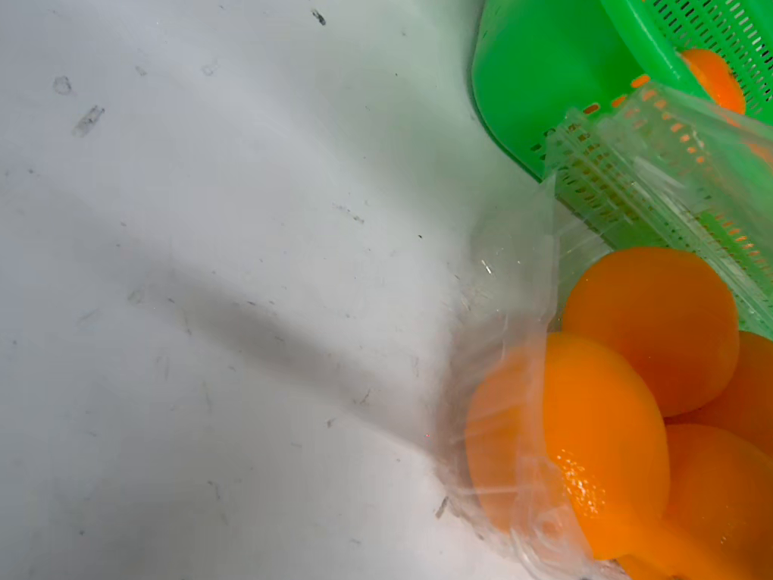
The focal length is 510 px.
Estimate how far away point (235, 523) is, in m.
0.138
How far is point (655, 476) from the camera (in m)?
0.168
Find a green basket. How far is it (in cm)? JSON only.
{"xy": [574, 43], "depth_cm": 20.7}
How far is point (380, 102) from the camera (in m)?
0.226
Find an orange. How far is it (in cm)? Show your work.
Location: (650, 302)
Opposite edges: (595, 264), (730, 377)
Size in the image = √((730 − 595)² + (377 − 264)²) = 176 px
Physical size ≈ 6.9 cm
Depth = focal length × physical size / size in the image = 510 × 6.9 / 176 = 20.0 cm
